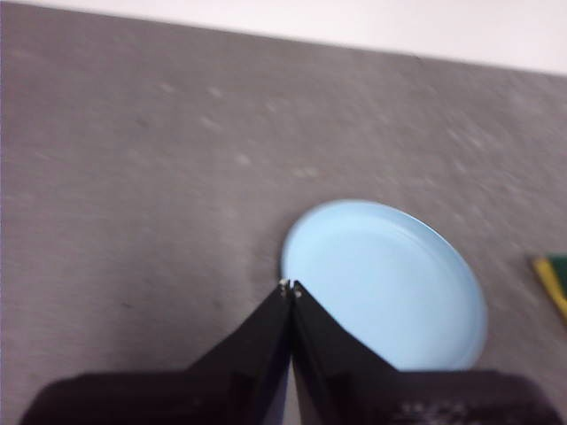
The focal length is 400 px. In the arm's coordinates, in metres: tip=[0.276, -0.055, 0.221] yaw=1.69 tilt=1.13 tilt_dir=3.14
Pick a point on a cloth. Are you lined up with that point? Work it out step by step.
Cloth: pixel (554, 279)
Going straight down, the gripper lands: below the image
Offset right in the image ≈ 0.347 m
Offset up in the image ≈ 0.180 m
Image right, in the arm's axes = (cos(yaw), sin(yaw)) = (cos(1.69), sin(1.69)) = (-0.119, 0.993)
Image up, in the arm's axes = (-sin(yaw), cos(yaw)) = (-0.993, -0.119)
Move = offset right × image right + offset up × image up = 0.347 × (-0.119, 0.993) + 0.180 × (-0.993, -0.119) = (-0.220, 0.323) m
Target = tip + move = (0.276, -0.055) + (-0.220, 0.323) = (0.056, 0.268) m
Distance to move = √((-0.220)² + 0.323²) = 0.391 m
Lined up (within 0.02 m)? 0.391 ≥ 0.02, so no
